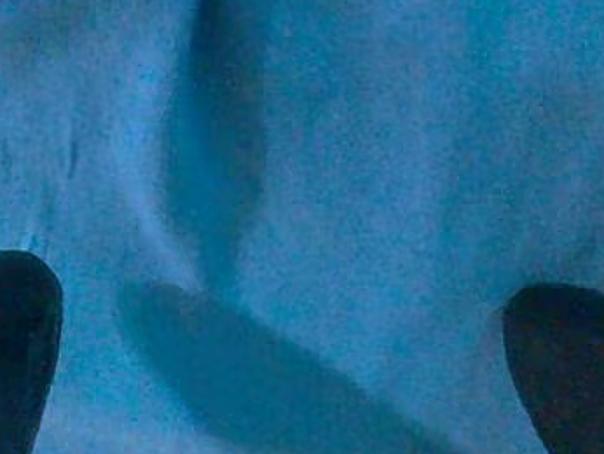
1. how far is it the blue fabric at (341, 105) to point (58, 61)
39 mm.
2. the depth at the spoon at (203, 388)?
Not visible.
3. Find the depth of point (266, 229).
106 mm.
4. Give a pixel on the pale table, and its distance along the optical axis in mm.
Pale table not visible.
